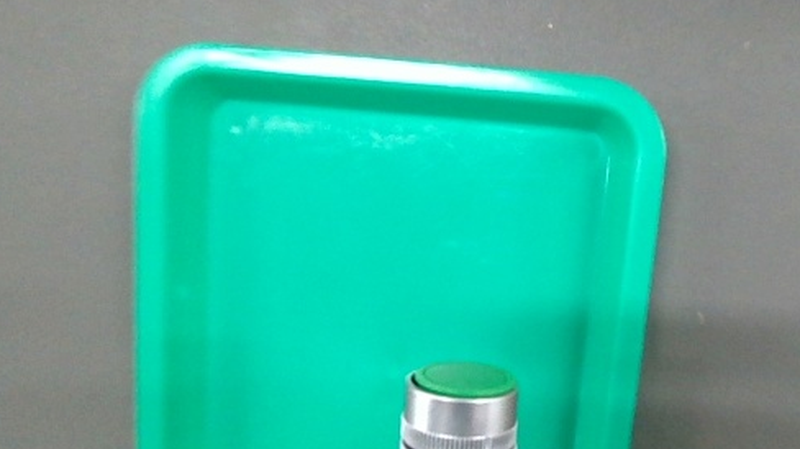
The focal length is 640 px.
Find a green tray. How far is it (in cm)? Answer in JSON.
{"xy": [356, 223], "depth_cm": 34.7}
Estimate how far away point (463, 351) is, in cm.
35.6
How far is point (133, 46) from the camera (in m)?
0.335
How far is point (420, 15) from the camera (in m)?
0.329
